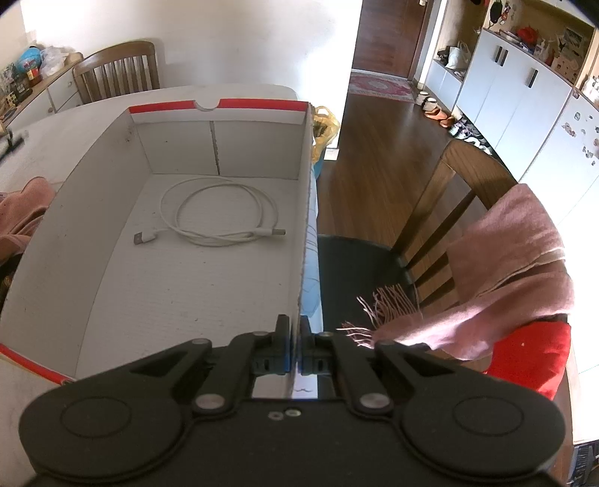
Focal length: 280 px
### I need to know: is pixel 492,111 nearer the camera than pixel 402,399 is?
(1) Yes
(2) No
(2) No

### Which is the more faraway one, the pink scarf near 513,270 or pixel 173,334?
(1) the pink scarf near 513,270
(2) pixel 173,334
(1) the pink scarf near 513,270

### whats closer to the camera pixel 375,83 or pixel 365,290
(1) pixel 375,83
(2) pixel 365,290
(2) pixel 365,290

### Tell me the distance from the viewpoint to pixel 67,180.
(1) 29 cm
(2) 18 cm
(2) 18 cm

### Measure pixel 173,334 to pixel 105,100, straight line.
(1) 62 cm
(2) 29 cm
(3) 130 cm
(1) 62 cm

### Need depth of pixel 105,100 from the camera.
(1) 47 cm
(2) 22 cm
(1) 47 cm

